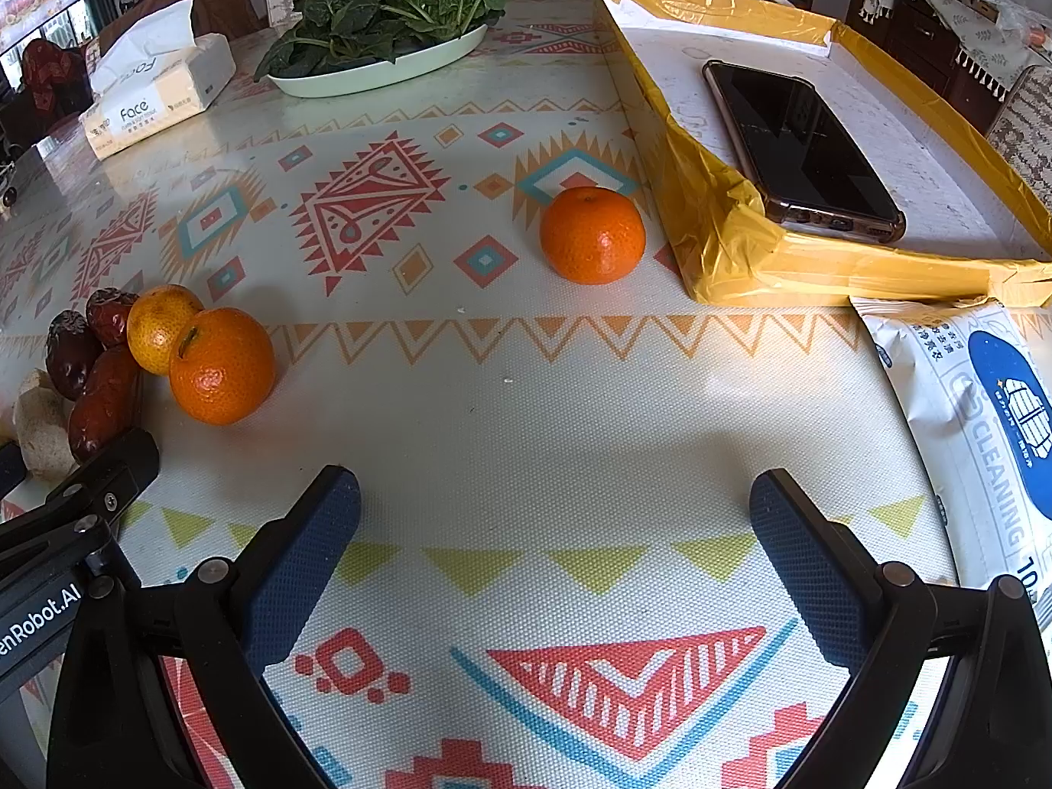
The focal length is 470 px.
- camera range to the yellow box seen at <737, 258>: 5in
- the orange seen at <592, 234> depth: 5in
